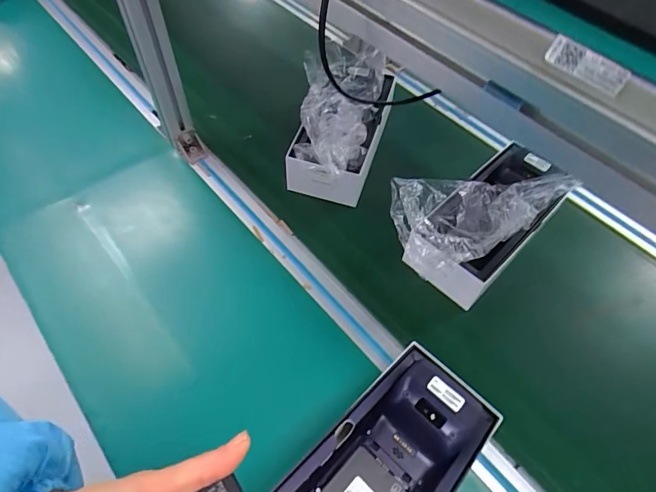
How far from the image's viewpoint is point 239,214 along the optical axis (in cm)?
65.6

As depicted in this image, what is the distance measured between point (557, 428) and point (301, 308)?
37.7cm

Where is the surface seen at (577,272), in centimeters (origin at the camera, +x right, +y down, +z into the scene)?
(38.9, 4.1, 66.7)

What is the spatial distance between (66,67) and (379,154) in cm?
69.1

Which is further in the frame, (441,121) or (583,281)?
(441,121)

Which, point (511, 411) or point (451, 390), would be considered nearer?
point (451, 390)

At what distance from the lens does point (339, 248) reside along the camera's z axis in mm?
661

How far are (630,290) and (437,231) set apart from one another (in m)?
0.345

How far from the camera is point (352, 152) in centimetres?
63.3

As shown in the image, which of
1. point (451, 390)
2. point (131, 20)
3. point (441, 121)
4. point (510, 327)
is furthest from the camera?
point (441, 121)

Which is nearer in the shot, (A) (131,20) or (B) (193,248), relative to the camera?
(A) (131,20)

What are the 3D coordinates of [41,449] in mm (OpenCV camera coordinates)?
(-168, 119, 251)

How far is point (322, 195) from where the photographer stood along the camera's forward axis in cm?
68.6

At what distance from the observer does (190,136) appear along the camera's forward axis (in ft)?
2.305

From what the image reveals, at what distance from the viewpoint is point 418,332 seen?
0.600 m

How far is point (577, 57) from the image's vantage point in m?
0.210

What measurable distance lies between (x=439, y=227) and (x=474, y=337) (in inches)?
6.55

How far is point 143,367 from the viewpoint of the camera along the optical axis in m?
0.624

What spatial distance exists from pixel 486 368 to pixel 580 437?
6.05 inches

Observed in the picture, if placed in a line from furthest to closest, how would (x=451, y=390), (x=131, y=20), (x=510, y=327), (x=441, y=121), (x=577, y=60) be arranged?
(x=441, y=121)
(x=510, y=327)
(x=131, y=20)
(x=451, y=390)
(x=577, y=60)

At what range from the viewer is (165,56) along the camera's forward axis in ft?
1.915

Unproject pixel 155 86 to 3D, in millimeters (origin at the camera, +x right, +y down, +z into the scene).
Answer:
(-257, -238, 639)

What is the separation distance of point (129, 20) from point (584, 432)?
81.1 centimetres
